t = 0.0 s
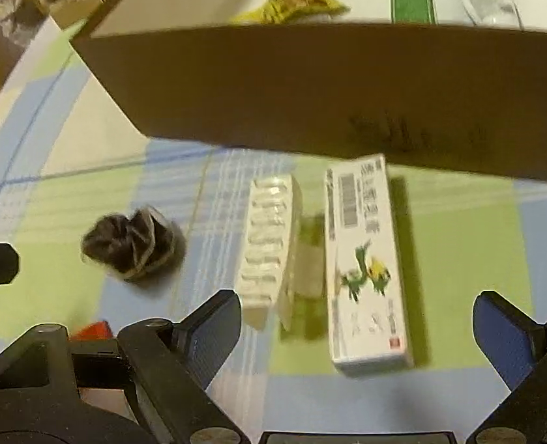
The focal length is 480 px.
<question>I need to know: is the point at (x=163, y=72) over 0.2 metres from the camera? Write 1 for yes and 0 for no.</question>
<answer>1</answer>
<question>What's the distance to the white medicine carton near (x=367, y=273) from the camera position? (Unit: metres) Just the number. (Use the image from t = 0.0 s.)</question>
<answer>0.254</answer>
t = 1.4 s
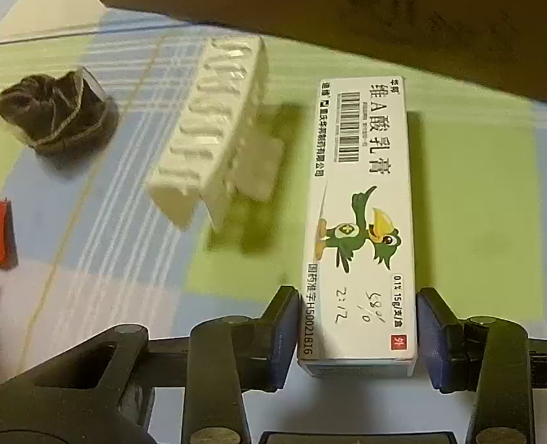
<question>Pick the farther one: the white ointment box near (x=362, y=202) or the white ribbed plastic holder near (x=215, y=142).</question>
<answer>white ribbed plastic holder</answer>
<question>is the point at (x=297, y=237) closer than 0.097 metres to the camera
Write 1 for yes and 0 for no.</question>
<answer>0</answer>
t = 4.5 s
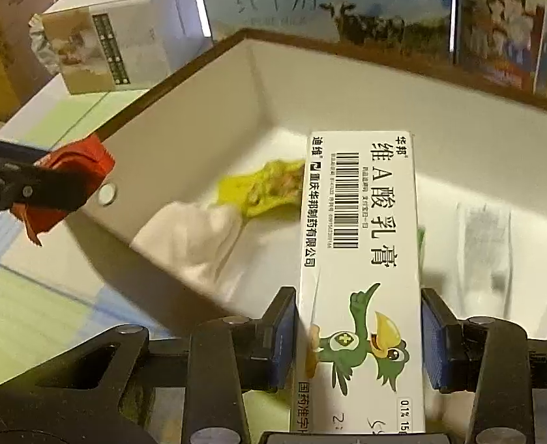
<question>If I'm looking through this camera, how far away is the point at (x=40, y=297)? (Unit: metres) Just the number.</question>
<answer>0.418</answer>
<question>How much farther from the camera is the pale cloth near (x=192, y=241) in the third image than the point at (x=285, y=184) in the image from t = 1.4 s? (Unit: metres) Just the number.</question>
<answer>0.144</answer>
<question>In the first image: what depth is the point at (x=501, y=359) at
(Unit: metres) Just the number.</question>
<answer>0.102</answer>
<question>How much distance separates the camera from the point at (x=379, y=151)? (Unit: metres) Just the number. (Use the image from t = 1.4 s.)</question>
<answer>0.163</answer>
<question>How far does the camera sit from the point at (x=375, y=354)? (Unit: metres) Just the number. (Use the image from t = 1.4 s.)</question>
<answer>0.127</answer>
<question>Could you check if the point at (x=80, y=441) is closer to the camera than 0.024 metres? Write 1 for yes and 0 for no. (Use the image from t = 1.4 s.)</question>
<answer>0</answer>
